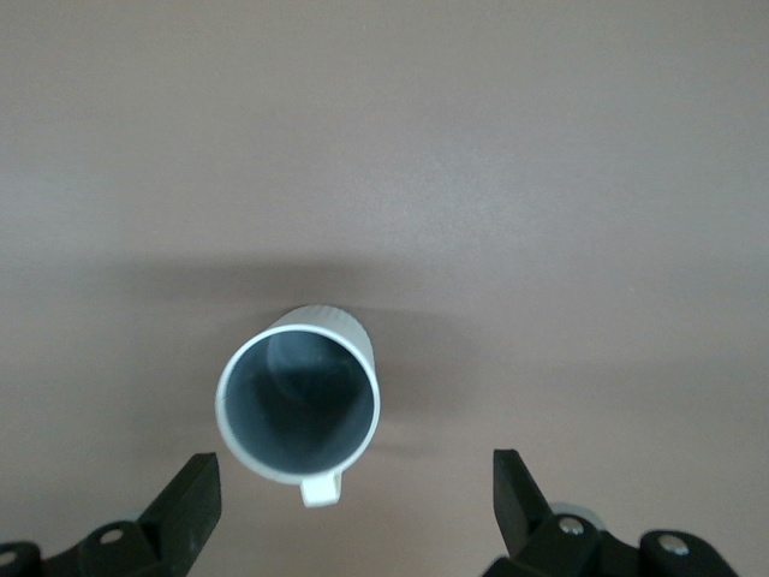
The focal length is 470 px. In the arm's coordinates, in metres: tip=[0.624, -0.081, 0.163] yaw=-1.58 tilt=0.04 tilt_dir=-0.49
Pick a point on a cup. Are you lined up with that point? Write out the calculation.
Cup: at (297, 393)
Where the gripper would land: (366, 357)
Error right in the picture ~ -0.049 m
Error up in the picture ~ -0.025 m
Picture right, in the arm's axes = (cos(yaw), sin(yaw)) = (cos(-1.58), sin(-1.58)) = (-0.009, -1.000)
Picture up, in the arm's axes = (-sin(yaw), cos(yaw)) = (1.000, -0.009)
Move = error right * picture right + error up * picture up = -0.049 * (-0.009, -1.000) + (-0.025) * (1.000, -0.009) = (-0.025, 0.049) m
New position = tip + move = (0.624, -0.081) + (-0.025, 0.049) = (0.599, -0.032) m
Distance to move = sqrt((-0.025)**2 + 0.049**2) = 0.055 m
Lined up (within 0.02 m)? 0.055 >= 0.02, so no
